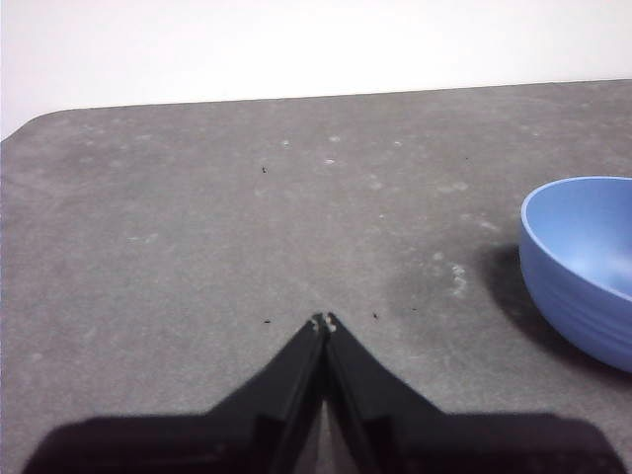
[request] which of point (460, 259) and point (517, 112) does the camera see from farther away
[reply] point (517, 112)
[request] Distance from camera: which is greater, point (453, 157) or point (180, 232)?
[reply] point (453, 157)
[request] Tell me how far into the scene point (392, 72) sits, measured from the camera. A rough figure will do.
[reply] 76 cm
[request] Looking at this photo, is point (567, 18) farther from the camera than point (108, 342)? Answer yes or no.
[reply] yes
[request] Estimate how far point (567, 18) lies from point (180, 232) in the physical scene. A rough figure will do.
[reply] 73 cm
